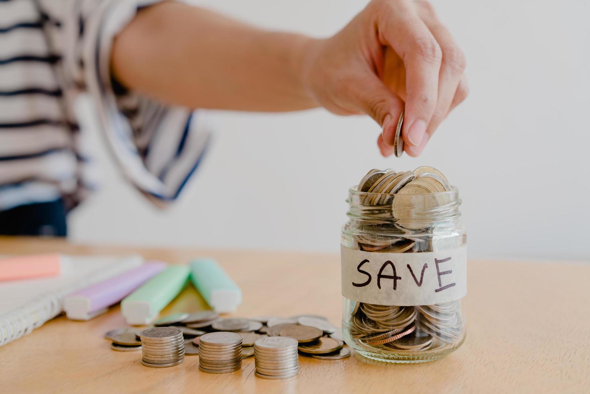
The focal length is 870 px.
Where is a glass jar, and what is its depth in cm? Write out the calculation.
Pixel: (403, 275)
Opposite edges: (403, 195), (403, 361)
Span in the image = 361 - 195 = 166 px
Physical span ≈ 7.8 cm
Depth = focal length * physical span / span in the image = 870 * 7.8 / 166 = 40.9 cm
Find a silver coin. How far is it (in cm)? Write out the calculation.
Pixel: (399, 137)
Opposite edges: (397, 156), (401, 111)
Span in the image = sqrt((401 - 397)^2 + (156 - 111)^2) = 45 px
Physical span ≈ 2.4 cm
Depth = focal length * physical span / span in the image = 870 * 2.4 / 45 = 46.4 cm
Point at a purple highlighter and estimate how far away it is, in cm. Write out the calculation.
Pixel: (108, 292)
Opposite edges: (66, 313), (165, 263)
Span in the image = sqrt((165 - 66)^2 + (313 - 263)^2) = 111 px
Physical span ≈ 6.5 cm
Depth = focal length * physical span / span in the image = 870 * 6.5 / 111 = 50.9 cm
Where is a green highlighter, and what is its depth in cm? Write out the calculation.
Pixel: (154, 295)
Opposite edges: (125, 318), (188, 267)
Span in the image = sqrt((188 - 125)^2 + (318 - 267)^2) = 81 px
Physical span ≈ 4.7 cm
Depth = focal length * physical span / span in the image = 870 * 4.7 / 81 = 50.5 cm
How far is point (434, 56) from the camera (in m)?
0.459
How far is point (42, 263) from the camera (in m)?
0.567
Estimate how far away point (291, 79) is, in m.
0.619
